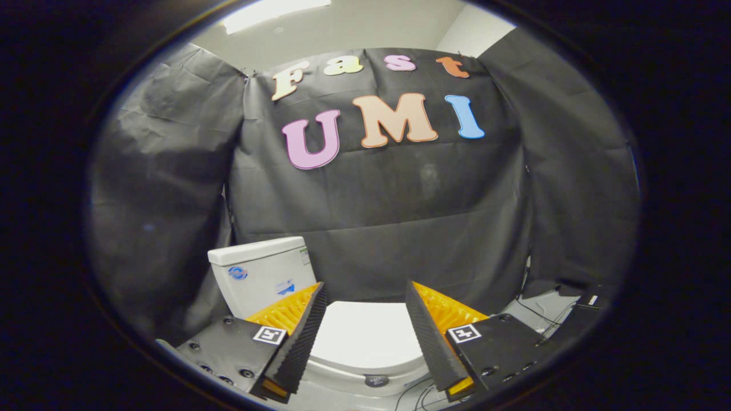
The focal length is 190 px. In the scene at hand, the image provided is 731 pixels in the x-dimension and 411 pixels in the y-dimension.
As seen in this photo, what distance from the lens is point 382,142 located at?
2.491ft

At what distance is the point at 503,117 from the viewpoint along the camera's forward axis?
71.6 centimetres

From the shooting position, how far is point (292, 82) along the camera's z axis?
0.753 m

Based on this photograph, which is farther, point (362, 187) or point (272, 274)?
point (362, 187)

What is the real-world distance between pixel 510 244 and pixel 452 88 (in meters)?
0.981

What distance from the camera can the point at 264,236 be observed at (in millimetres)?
803

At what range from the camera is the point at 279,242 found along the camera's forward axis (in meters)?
0.571

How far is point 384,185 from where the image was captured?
78.4 cm

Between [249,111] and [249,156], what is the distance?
0.347 m

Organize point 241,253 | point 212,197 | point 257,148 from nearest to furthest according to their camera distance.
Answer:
1. point 241,253
2. point 212,197
3. point 257,148

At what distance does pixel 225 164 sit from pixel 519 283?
5.610 ft

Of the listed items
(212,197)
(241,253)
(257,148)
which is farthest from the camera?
(257,148)

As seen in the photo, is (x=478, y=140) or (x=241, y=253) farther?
(x=478, y=140)

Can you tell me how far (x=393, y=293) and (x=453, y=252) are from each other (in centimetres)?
34.4

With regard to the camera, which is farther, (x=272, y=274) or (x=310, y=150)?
(x=310, y=150)

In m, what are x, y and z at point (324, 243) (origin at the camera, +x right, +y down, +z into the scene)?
(-0.203, 0.156, 0.816)

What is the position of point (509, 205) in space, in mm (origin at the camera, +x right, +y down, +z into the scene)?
(693, -42, 734)

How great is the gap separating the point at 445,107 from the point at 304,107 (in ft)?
2.335

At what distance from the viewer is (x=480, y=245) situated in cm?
74.9

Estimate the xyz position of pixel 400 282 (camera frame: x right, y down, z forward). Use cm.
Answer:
(14.2, 36.1, 78.4)

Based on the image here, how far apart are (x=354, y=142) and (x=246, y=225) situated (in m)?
0.697

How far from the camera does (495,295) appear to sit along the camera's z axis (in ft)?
2.317

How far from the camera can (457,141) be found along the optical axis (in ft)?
2.428
